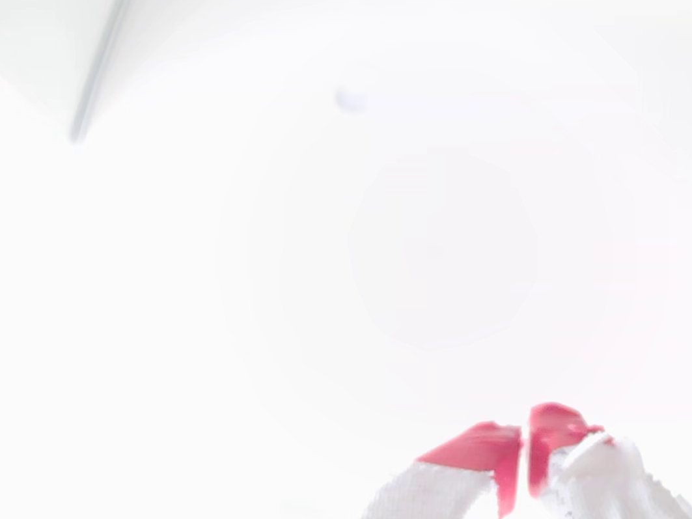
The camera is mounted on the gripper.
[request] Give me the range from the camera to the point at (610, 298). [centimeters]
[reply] Its depth is about 28.0cm.
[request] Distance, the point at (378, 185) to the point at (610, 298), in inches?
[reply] Approximately 3.7in.
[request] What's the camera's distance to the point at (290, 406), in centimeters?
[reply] Looks like 28.9cm.
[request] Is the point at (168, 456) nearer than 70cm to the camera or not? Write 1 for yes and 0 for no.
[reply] 1
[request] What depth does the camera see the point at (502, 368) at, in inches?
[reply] Depth: 11.1in.
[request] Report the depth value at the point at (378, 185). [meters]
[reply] That's 0.290m.
